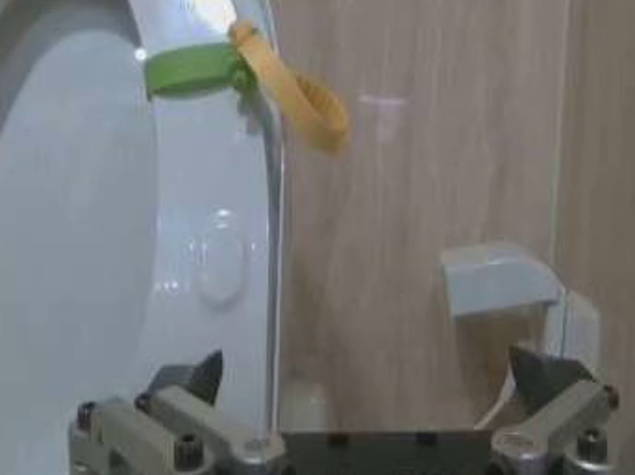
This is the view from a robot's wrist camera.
Q1. Is the point at <460, 67> located more distant from the camera compared to the point at <208, 43>?
A1. yes

Q2. Estimate the distance from the camera to the point at <89, 233>.
A2. 46.6 cm

Q3. Which is the more faraway one, the point at <619, 289> or the point at <452, 69>?
A3. the point at <452, 69>

Q4. Which is the far one, the point at <610, 54> or the point at <234, 73>?
A4. the point at <610, 54>

Q5. Measure the point at <89, 233> to the point at <610, 54>, straight line.
A5. 54.1 cm

